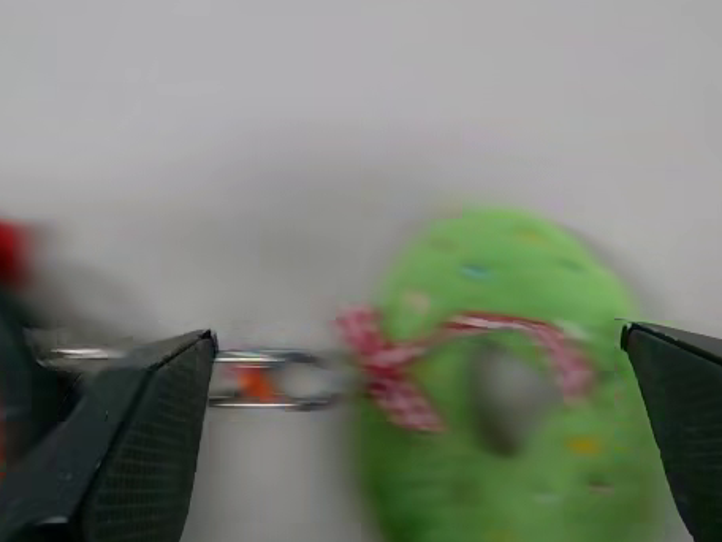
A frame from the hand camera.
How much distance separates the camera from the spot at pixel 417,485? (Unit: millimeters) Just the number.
116
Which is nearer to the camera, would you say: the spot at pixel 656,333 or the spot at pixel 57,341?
spot at pixel 656,333
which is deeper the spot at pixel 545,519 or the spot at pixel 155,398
spot at pixel 545,519
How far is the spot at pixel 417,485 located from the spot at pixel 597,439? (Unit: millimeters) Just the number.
35
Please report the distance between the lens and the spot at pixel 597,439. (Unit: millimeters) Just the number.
116
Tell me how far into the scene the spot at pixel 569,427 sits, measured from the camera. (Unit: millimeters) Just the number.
118
